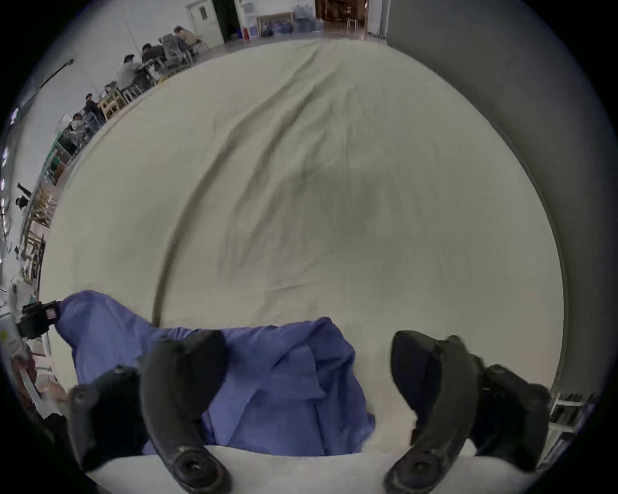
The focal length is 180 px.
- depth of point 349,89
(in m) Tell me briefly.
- The distance between the lens and point 349,89 is 0.252 m.
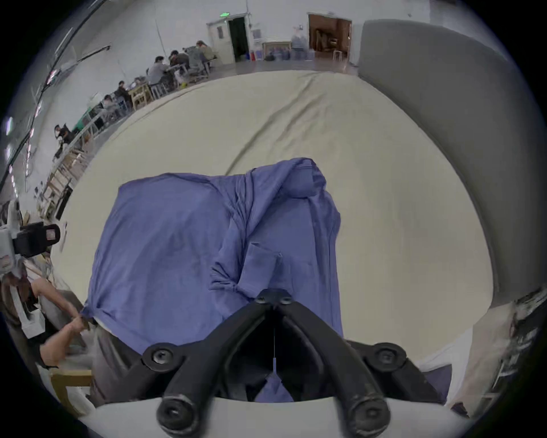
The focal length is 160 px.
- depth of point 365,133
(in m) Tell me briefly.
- The distance between the lens and point 365,133 is 0.367 m.
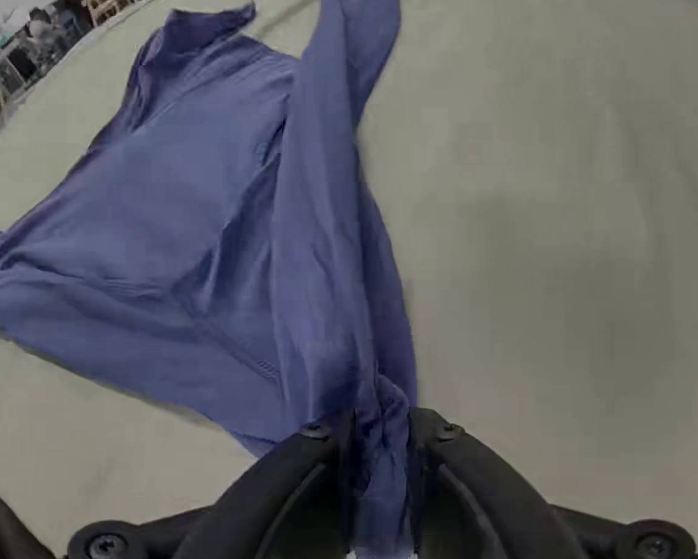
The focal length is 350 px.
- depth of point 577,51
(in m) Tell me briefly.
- The distance between the lens and point 577,51 is 0.192 m.
